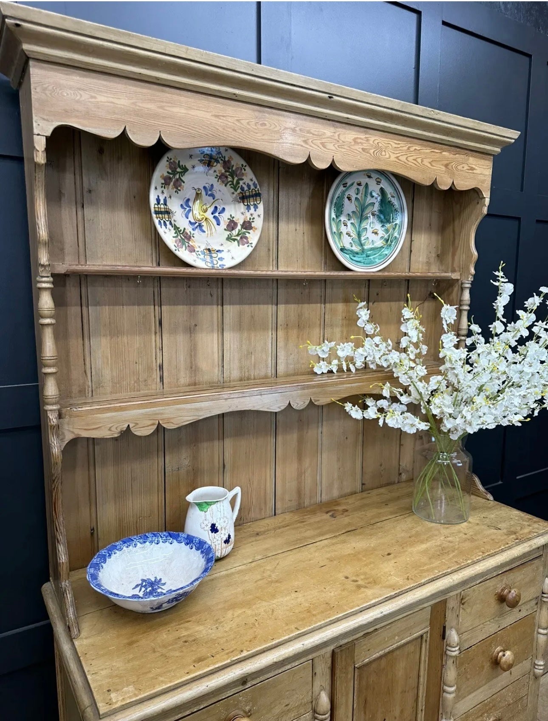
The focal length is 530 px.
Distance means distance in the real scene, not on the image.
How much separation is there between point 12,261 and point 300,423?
0.87 metres

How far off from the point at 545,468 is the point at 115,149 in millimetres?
2205

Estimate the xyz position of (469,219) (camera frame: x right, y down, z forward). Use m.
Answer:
(0.61, -0.44, 1.65)

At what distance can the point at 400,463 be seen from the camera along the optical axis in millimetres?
1794

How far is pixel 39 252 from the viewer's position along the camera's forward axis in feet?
3.31

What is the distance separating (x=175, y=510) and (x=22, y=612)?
430 millimetres

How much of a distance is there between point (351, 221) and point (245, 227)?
1.13 feet

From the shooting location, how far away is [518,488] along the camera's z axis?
229 cm

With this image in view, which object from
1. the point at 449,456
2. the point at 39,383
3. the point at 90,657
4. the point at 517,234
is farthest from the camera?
the point at 517,234

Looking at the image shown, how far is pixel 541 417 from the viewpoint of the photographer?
2336mm

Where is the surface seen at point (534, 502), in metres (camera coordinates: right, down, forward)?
(1.18, 0.64, 2.39)

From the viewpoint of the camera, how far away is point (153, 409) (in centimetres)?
117

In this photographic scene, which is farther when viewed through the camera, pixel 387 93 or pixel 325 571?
pixel 387 93

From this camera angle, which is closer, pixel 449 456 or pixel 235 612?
pixel 235 612

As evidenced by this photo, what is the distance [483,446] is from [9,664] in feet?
5.82

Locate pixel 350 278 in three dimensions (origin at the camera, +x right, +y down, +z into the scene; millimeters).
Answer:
(216, -231, 1488)

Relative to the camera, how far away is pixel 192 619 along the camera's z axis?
107cm

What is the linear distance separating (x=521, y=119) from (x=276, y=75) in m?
1.32

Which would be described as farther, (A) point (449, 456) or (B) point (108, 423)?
(A) point (449, 456)

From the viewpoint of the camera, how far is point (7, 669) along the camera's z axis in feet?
4.19

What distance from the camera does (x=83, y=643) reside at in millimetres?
1011

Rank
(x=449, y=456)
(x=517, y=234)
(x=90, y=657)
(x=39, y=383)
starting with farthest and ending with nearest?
1. (x=517, y=234)
2. (x=449, y=456)
3. (x=39, y=383)
4. (x=90, y=657)

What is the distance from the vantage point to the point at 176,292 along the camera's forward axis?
1315 mm
